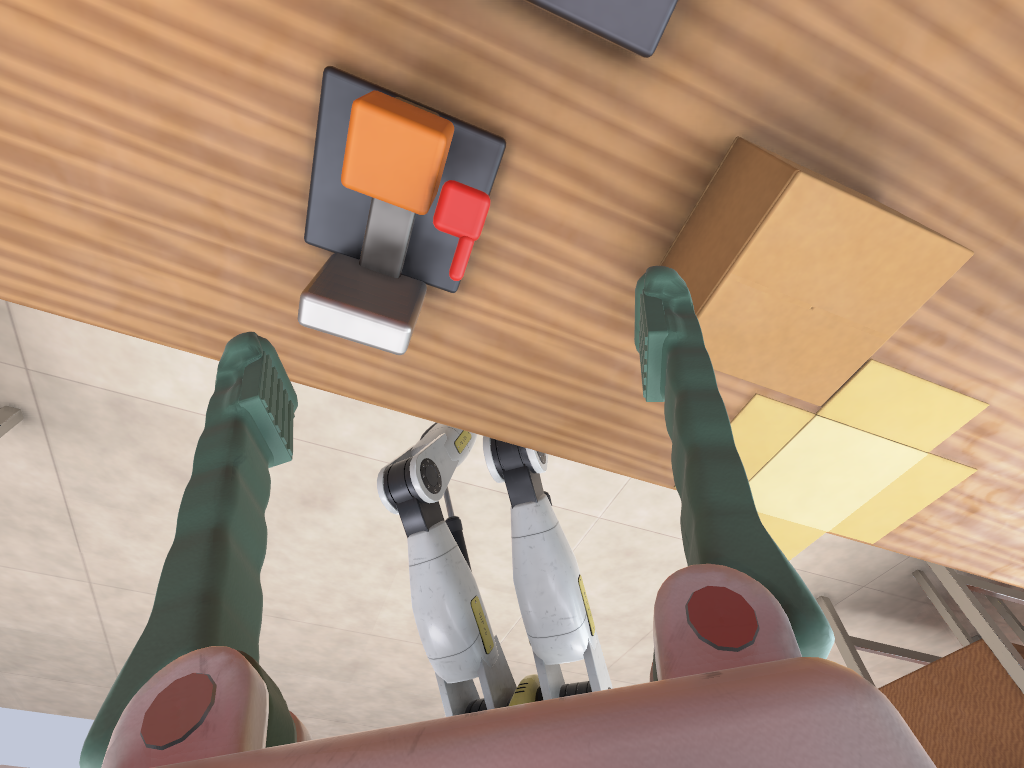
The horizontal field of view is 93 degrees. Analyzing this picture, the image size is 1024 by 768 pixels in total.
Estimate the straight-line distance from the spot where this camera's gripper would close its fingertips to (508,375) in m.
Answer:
0.233

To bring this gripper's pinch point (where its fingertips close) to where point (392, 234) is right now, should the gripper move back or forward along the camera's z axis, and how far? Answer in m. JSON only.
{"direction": "forward", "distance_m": 0.138}

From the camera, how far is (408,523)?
2.808ft

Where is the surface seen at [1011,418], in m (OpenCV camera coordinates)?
(0.441, 0.030, 0.427)

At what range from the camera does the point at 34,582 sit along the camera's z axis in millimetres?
2059

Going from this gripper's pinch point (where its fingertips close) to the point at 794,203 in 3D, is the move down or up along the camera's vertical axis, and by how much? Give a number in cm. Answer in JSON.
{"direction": "up", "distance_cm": 7.1}

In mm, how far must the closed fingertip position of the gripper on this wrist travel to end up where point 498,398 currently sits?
250

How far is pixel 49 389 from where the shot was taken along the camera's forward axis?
1.410m

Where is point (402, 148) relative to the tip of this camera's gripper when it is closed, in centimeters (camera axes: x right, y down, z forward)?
(-3.7, -10.2, 6.8)

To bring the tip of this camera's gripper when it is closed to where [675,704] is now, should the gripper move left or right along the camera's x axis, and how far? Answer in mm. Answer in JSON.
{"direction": "right", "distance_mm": 36}

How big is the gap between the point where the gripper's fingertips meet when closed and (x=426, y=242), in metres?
0.177

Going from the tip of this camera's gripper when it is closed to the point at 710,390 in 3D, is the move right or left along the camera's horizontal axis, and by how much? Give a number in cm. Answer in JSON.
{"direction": "right", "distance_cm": 6.6}

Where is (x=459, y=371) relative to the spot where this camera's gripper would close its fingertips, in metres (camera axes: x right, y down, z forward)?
(-0.026, 0.006, 0.231)

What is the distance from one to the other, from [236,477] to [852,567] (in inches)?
93.11

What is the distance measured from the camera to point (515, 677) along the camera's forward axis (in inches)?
100.63

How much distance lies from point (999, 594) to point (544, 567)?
6.177ft

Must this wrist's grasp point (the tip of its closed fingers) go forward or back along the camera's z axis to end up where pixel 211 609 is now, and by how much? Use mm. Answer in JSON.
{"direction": "back", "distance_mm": 91}

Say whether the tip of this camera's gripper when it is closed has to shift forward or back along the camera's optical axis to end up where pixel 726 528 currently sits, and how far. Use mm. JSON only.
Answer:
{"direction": "back", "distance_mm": 93}

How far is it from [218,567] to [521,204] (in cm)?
28.4

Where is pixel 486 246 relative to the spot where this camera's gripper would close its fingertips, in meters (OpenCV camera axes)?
(0.001, -0.080, 0.164)
